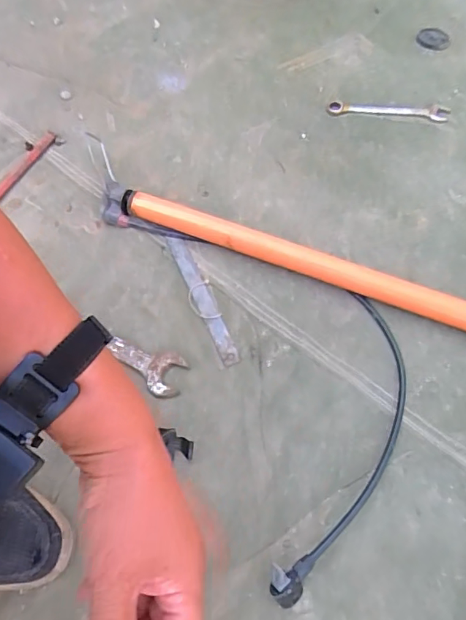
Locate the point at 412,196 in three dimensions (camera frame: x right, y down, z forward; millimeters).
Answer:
(256, -162, 690)

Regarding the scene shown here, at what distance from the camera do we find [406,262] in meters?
0.653

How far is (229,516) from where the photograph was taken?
523 mm

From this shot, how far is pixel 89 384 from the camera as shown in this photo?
11.08 inches

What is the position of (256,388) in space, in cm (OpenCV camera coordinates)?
(2.8, 9.6, 59.0)

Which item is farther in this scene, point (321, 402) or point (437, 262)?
point (437, 262)

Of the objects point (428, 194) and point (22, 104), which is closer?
point (428, 194)

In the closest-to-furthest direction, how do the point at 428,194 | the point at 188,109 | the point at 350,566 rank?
1. the point at 350,566
2. the point at 428,194
3. the point at 188,109

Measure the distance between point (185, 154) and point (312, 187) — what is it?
0.205 metres

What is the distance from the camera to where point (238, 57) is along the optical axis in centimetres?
84.4

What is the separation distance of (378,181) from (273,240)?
0.641 feet

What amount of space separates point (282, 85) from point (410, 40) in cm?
22.7

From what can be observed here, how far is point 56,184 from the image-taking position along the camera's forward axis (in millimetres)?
769

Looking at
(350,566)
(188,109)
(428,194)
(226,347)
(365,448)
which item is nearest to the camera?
(350,566)

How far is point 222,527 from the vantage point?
0.517 meters

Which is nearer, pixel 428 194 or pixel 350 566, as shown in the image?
pixel 350 566

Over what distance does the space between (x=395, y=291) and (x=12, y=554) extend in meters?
0.513

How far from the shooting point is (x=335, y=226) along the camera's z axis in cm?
68.8

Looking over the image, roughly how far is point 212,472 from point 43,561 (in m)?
0.190

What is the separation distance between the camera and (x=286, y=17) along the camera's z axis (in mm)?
890

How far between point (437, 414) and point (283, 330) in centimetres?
20.8

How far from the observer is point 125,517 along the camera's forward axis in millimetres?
265

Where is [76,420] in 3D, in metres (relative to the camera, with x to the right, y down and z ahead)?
(-0.091, 0.064, 0.281)
